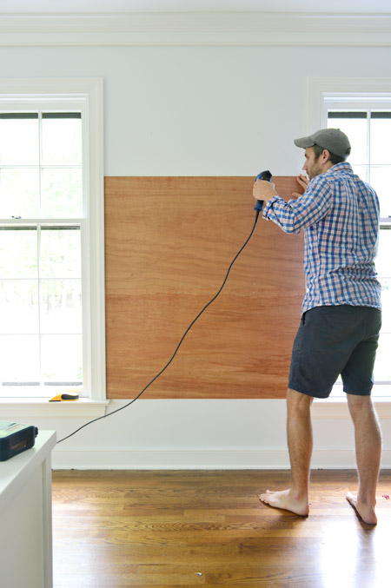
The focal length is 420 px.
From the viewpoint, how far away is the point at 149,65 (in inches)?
98.5

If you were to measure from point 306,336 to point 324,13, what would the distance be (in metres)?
1.91

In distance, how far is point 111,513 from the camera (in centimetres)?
203

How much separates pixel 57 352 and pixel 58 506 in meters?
0.92

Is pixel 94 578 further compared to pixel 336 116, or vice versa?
pixel 336 116

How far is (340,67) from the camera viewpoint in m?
2.53

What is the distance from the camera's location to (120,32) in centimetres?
247

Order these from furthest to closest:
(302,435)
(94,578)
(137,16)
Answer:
1. (137,16)
2. (302,435)
3. (94,578)

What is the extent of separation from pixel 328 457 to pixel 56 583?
5.51 feet

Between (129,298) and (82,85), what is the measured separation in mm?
1300

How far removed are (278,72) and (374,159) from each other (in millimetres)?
815

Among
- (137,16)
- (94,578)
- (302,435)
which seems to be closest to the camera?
(94,578)

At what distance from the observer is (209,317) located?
2541 mm

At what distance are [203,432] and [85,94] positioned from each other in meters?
2.17

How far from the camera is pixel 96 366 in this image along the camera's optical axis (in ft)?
8.36

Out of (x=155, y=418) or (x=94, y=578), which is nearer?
(x=94, y=578)

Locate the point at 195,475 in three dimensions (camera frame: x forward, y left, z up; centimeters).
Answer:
(246, 0, -107)

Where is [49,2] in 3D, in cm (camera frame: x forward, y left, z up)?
(232, 82, 163)

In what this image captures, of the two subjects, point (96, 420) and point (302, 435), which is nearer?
point (302, 435)

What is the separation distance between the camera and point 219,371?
8.39ft

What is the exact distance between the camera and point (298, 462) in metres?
2.00

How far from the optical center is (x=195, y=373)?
255 centimetres

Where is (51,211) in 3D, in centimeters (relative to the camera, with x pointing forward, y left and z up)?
(263, 91, 52)
